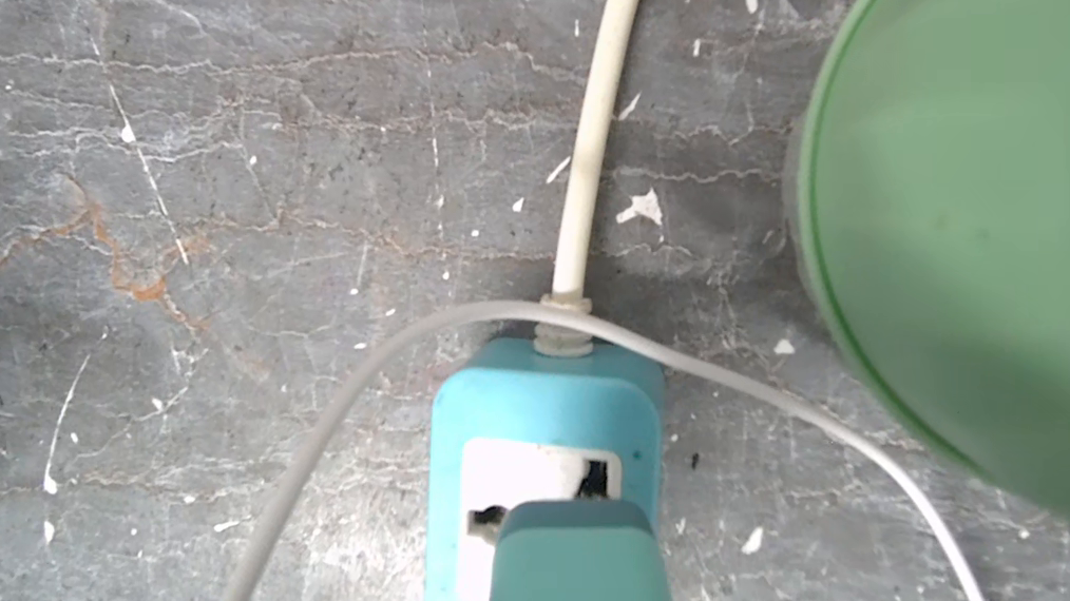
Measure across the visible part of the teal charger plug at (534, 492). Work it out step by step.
Real size ~ 4.6 cm
Edges: (429, 489), (658, 497)
Size in the image = sqrt((658 - 429)**2 + (497 - 489)**2) = 229 px
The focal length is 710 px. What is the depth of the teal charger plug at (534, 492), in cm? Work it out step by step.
Distance = focal length * real size / size in the image = 710 * 4.6 / 229 = 14.3 cm
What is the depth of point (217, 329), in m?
0.19
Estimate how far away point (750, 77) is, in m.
0.17
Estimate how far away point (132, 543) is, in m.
0.19
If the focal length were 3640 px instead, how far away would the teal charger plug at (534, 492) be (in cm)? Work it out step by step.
Distance = focal length * real size / size in the image = 3640 * 4.6 / 229 = 73.1 cm
